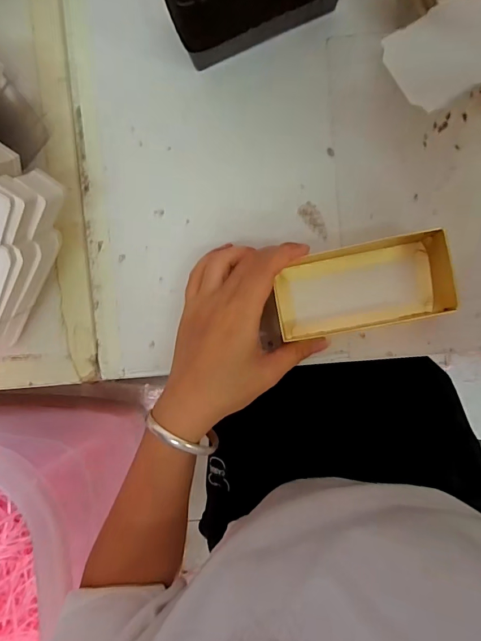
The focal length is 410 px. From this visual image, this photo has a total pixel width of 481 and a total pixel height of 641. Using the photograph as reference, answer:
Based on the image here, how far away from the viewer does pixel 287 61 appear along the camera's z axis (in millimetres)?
311

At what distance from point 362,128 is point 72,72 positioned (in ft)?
0.723

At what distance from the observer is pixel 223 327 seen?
0.262 m

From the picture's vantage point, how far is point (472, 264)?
30.2 centimetres

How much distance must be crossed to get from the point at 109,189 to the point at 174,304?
0.100 m

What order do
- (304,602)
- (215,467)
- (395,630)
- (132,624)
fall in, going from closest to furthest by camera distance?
1. (395,630)
2. (304,602)
3. (132,624)
4. (215,467)

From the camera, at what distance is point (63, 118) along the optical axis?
318mm

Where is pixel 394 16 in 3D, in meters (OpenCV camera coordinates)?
(0.106, -0.209, 0.299)

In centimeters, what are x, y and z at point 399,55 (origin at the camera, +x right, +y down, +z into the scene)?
(9.4, -15.6, 25.3)

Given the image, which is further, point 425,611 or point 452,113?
point 452,113

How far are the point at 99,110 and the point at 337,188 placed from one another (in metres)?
0.188

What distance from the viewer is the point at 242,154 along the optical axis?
1.033ft

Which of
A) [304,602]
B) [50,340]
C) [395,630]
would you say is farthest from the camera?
[50,340]

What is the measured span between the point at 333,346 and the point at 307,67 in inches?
7.99

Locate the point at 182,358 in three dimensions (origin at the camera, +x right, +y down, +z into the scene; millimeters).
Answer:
(-41, 27, 289)

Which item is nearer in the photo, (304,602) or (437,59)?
(304,602)

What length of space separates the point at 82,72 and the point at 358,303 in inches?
10.69

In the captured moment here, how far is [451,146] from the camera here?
0.991 feet

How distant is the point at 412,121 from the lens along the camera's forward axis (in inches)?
11.87

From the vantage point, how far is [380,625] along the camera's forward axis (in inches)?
8.04

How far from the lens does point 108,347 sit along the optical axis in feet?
1.047

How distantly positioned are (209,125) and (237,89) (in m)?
0.033

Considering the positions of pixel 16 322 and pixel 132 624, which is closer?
pixel 132 624
